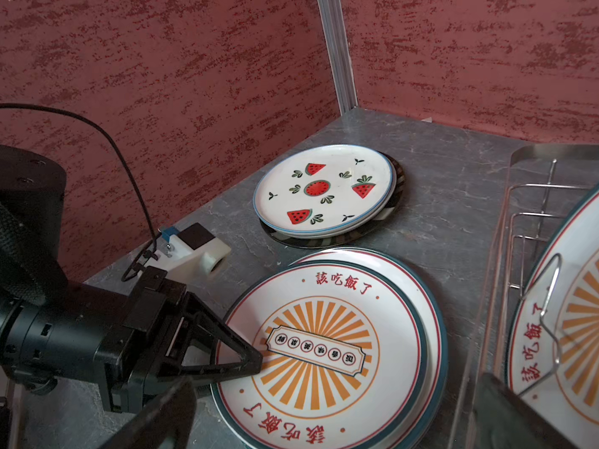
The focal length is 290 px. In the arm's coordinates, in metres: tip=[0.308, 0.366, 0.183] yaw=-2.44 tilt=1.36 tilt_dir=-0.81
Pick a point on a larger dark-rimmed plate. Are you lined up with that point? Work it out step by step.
Larger dark-rimmed plate: pixel (398, 182)
Spot straight below the gripper: below the image
Error right in the image ~ 0.070 m
Error up in the image ~ 0.312 m
Image right, in the arm's axes = (cos(yaw), sin(yaw)) = (cos(-2.44), sin(-2.44)) = (-0.764, -0.645)
Image up, in the arm's axes = (-sin(yaw), cos(yaw)) = (0.645, -0.764)
Move = error right * image right + error up * image up = 0.070 * (-0.764, -0.645) + 0.312 * (0.645, -0.764) = (0.148, -0.284) m
Goal = tip + move = (0.308, 0.366) + (0.148, -0.284) = (0.456, 0.082) m
Length of the move = sqrt(0.148**2 + (-0.284)**2) = 0.320 m
Lined up (within 0.02 m)? 0.320 >= 0.02, so no
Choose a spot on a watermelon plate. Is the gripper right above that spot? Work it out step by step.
Watermelon plate: pixel (322, 188)
Spot straight below the gripper: below the image
Error right in the image ~ -0.041 m
Error up in the image ~ 0.332 m
Image right, in the arm's axes = (cos(yaw), sin(yaw)) = (cos(-2.44), sin(-2.44)) = (-0.764, -0.645)
Image up, in the arm's axes = (-sin(yaw), cos(yaw)) = (0.645, -0.764)
Move = error right * image right + error up * image up = -0.041 * (-0.764, -0.645) + 0.332 * (0.645, -0.764) = (0.245, -0.227) m
Goal = tip + move = (0.308, 0.366) + (0.245, -0.227) = (0.553, 0.139) m
Length of the move = sqrt(0.245**2 + (-0.227)**2) = 0.334 m
Lined up (within 0.02 m)? 0.334 >= 0.02, so no
